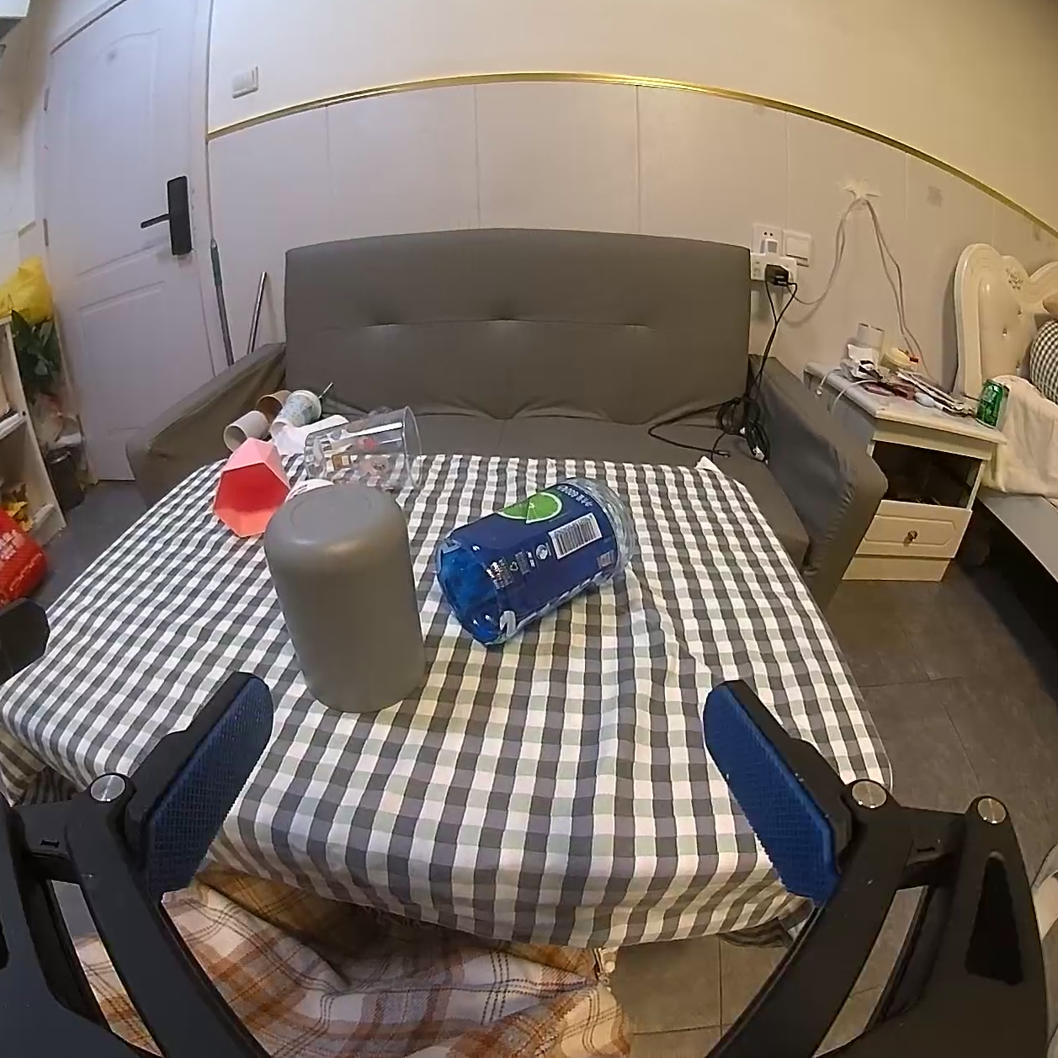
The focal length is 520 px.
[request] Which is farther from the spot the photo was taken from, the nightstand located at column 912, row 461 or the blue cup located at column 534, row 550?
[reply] I think the nightstand.
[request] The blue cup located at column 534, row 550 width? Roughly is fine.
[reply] Maybe 64 mm.
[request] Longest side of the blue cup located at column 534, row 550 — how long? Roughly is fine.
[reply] Around 124 mm long.
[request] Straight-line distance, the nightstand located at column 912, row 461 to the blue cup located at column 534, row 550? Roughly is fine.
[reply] The distance is about 1270 mm.
